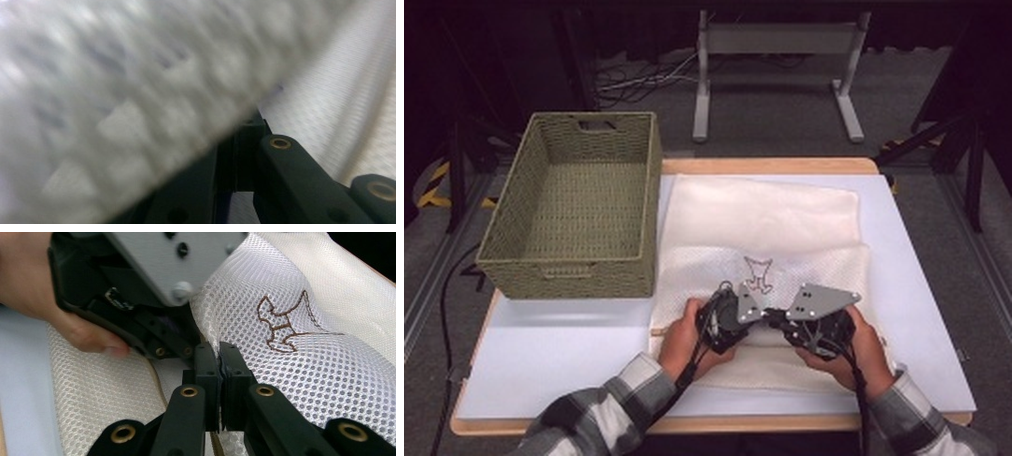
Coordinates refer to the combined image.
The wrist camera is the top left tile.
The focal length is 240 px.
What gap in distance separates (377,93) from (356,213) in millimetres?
84

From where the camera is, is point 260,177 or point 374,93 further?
point 374,93

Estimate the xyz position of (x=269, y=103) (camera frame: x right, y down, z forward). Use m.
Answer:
(0.032, -0.004, 0.108)

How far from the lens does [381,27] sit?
0.121 metres

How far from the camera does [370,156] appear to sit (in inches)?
3.86

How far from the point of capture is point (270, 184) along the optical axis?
6.5cm

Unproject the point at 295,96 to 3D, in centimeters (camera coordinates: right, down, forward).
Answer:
(4.5, -0.7, 10.9)

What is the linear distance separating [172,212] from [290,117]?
7.5cm

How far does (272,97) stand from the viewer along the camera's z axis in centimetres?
10.8

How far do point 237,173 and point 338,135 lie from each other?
0.181ft

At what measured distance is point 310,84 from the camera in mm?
115

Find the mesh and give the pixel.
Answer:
(142, 84)

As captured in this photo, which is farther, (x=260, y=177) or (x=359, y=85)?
(x=359, y=85)

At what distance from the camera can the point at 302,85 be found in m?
0.111

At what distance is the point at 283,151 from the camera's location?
6.9 centimetres

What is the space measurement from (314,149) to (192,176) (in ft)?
0.226

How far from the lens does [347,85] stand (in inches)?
4.46
